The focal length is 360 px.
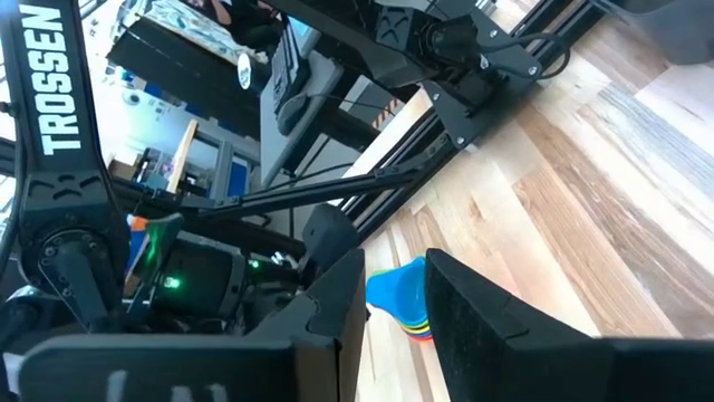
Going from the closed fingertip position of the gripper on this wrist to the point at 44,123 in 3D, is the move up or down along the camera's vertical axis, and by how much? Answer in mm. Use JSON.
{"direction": "up", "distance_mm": 70}

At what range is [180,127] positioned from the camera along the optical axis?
364.9 centimetres

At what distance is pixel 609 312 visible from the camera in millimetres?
272

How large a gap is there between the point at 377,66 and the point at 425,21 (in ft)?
0.200

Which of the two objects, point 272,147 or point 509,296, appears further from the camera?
point 272,147

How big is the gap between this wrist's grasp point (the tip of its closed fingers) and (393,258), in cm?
39.5

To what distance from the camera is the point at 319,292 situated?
3.00 inches

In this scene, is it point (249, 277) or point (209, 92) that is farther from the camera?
point (209, 92)

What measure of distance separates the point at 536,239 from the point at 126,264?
34.0cm

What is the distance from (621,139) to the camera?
1.012ft

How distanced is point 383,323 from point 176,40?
361.1cm

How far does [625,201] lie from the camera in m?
0.289

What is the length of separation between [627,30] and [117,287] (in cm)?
48.0

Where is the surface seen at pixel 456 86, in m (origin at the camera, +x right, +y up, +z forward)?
(0.104, 0.132, 0.405)

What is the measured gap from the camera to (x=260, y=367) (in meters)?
0.034

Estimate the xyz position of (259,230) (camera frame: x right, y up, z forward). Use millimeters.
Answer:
(-154, -38, 533)

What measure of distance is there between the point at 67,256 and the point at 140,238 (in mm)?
50

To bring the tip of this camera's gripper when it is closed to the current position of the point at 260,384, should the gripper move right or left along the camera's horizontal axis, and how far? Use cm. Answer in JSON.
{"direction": "left", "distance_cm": 2.1}

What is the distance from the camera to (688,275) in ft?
0.795

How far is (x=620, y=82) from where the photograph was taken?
0.326 meters

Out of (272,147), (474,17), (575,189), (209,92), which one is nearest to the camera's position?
(575,189)

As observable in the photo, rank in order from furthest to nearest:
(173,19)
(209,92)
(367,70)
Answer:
(173,19) → (209,92) → (367,70)

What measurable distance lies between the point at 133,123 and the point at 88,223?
3.911 metres

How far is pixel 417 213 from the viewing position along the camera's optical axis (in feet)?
1.611

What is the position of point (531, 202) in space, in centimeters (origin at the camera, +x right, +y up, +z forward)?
(16.6, 0.2, 35.7)

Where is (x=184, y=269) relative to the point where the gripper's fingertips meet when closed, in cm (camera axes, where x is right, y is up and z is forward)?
(-14.8, -3.1, 16.7)

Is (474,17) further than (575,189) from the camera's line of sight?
Yes
